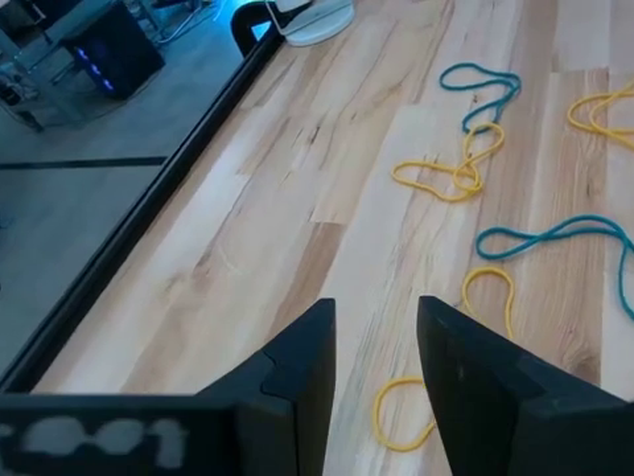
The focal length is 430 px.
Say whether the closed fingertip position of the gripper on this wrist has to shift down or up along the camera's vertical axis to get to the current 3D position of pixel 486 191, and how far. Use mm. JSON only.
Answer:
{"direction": "up", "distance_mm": 55}

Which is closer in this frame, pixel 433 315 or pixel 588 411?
pixel 588 411

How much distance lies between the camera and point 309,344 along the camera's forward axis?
7.8 centimetres

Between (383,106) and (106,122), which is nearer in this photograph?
(383,106)

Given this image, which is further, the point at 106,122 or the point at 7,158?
the point at 7,158

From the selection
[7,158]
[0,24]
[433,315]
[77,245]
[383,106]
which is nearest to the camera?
[433,315]

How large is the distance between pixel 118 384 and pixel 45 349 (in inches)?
3.79

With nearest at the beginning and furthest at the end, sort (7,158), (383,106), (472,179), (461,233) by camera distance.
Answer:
(461,233)
(472,179)
(383,106)
(7,158)

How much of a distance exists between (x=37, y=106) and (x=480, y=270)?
3760 millimetres

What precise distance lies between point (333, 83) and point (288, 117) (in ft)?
0.22

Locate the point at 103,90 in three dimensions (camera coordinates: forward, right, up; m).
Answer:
(3.085, -1.495, 1.034)

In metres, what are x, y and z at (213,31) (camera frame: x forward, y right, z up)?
(3.329, -0.791, 1.584)

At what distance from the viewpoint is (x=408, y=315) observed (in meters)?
0.27

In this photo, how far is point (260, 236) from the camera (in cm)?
37.4

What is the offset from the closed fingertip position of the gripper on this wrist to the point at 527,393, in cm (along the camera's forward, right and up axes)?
(-4.9, 1.4, -0.2)

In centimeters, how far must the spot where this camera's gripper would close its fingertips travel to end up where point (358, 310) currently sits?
18.2

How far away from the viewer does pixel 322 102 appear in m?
0.47

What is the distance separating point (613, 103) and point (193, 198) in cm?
38.4

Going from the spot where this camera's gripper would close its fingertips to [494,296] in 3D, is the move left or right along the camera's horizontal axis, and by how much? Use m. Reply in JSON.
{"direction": "right", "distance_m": 0.092}

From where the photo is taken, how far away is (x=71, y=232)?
223.2 centimetres

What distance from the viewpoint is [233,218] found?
405mm

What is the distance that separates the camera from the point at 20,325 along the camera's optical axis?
190.0cm

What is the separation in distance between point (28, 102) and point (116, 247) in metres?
3.51

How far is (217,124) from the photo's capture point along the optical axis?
1.738 ft

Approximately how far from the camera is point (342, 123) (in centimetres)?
43.3

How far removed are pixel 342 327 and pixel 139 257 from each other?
0.24m

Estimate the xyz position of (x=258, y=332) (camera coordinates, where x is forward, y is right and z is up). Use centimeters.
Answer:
(31.0, -4.2, -6.8)
